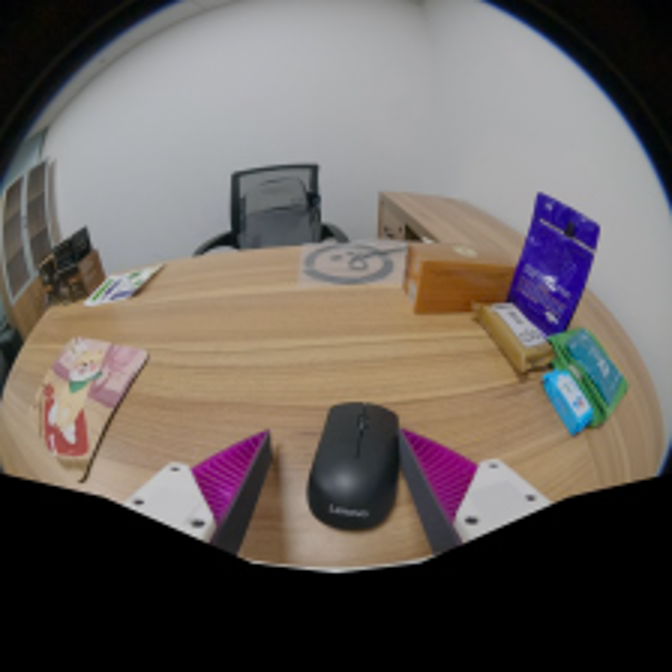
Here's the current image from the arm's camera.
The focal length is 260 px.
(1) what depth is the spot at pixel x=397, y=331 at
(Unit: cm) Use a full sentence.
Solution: The spot at pixel x=397, y=331 sits 30.9 centimeters from the camera.
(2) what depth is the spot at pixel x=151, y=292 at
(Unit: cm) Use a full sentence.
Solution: The spot at pixel x=151, y=292 sits 39.8 centimeters from the camera.
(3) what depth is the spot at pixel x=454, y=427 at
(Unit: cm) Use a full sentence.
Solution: The spot at pixel x=454, y=427 sits 20.7 centimeters from the camera.
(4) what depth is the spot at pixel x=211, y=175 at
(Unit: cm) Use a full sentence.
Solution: The spot at pixel x=211, y=175 sits 125.9 centimeters from the camera.
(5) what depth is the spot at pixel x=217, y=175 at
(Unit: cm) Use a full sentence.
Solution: The spot at pixel x=217, y=175 sits 126.6 centimeters from the camera.
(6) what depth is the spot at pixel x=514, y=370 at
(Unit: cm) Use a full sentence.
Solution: The spot at pixel x=514, y=370 sits 25.5 centimeters from the camera.
